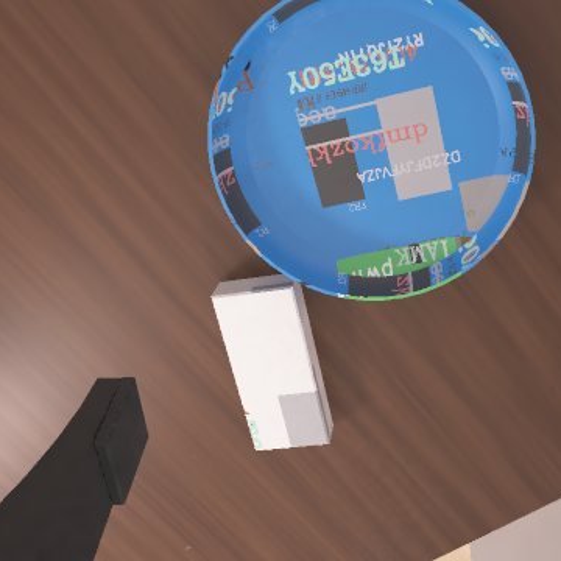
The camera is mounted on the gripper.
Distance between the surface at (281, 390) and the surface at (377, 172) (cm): 9.6
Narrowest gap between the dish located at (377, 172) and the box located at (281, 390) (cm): 0.6
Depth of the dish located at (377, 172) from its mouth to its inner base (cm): 1.5
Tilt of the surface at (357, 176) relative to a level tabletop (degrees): 0
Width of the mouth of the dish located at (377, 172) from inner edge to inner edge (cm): 10.6
